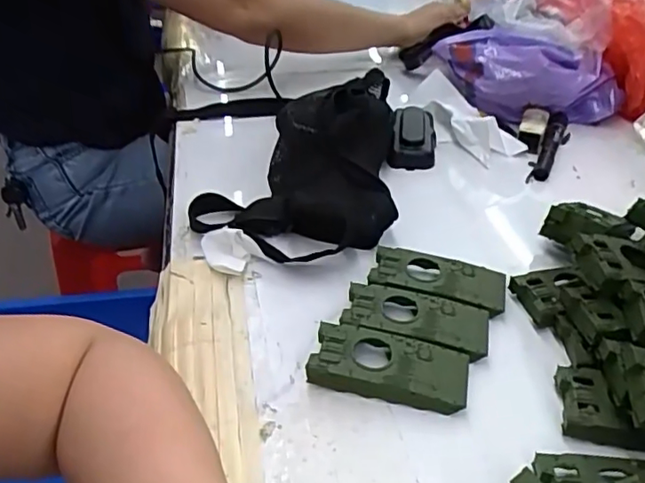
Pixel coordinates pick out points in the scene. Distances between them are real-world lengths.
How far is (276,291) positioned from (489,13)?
44.5cm

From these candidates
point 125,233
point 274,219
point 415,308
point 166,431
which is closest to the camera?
point 166,431

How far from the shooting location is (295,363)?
1.332ft

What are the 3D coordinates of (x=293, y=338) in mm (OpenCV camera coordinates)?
(-21, 71, 427)

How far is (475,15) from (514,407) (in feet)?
1.670

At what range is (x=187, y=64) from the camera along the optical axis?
32.13 inches

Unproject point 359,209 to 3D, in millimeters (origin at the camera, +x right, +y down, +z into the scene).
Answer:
(32, -28, 506)

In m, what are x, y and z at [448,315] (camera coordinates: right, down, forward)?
(0.092, 0.054, 0.424)

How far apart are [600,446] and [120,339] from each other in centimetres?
29.9

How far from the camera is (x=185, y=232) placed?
0.525m

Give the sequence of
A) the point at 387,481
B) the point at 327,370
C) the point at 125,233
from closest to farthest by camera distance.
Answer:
the point at 387,481, the point at 327,370, the point at 125,233

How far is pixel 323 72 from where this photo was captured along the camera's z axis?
804 mm

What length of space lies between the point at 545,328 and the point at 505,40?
37.1 centimetres

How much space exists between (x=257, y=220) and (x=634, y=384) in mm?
311

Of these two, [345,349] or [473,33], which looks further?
[473,33]

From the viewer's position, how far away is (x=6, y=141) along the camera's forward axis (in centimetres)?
86.8

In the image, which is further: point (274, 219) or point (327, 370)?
point (274, 219)

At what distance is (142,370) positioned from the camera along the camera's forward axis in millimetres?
324

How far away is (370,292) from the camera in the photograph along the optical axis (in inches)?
17.20

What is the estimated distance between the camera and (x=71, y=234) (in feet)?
3.113

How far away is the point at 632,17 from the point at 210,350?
59.4cm

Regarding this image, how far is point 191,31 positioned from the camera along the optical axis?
91.6cm
